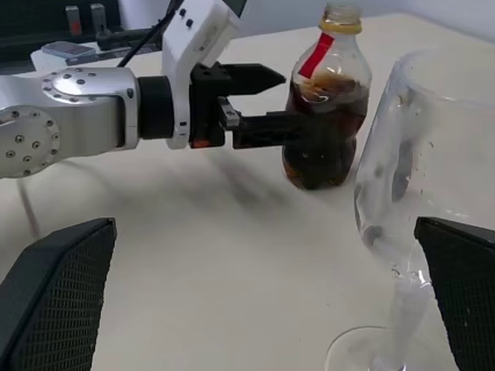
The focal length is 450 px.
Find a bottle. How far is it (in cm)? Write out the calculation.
Position in the image: (331, 75)
Opposite edges: (312, 188), (344, 3)
Size in the image = √((344 - 312)² + (188 - 3)²) = 188 px
Actual size ≈ 15.3 cm
Depth = focal length · actual size / size in the image = 450 · 15.3 / 188 = 36.6 cm
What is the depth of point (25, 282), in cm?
6.8
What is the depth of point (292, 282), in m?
0.32
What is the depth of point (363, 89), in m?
0.35
